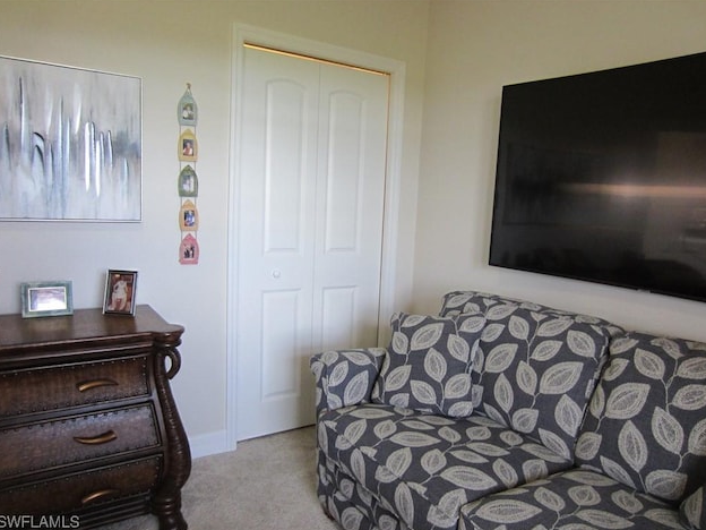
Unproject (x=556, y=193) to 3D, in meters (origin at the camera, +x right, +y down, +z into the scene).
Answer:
(0.90, -0.32, 2.24)

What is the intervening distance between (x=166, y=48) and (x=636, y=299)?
2.31 metres

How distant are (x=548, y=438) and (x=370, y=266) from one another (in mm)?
1553

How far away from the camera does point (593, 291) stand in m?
2.20

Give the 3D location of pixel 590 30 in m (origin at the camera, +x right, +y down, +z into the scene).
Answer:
(1.03, -1.02, 2.20)

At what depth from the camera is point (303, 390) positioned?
296cm

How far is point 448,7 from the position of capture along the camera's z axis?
2.92 m

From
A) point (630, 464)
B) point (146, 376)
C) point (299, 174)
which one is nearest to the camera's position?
point (630, 464)

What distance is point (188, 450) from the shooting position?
6.64 feet

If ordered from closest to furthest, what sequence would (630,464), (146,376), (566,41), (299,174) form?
1. (630,464)
2. (146,376)
3. (566,41)
4. (299,174)

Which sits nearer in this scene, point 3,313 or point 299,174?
point 3,313

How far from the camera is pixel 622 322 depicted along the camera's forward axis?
2106mm

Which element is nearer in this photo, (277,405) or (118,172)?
(118,172)

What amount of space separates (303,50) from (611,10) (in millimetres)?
1448

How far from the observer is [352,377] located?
7.09ft

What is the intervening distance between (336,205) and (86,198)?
1.30 metres

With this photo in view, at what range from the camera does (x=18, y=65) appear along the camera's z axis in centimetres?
202

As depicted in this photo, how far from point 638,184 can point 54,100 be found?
2.35 metres

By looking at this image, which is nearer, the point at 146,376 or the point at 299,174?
the point at 146,376

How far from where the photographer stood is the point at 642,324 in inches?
80.4

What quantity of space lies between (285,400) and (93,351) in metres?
1.30

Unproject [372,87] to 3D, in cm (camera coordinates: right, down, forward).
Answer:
(12, -104, 298)

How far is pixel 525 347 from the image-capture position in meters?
2.02
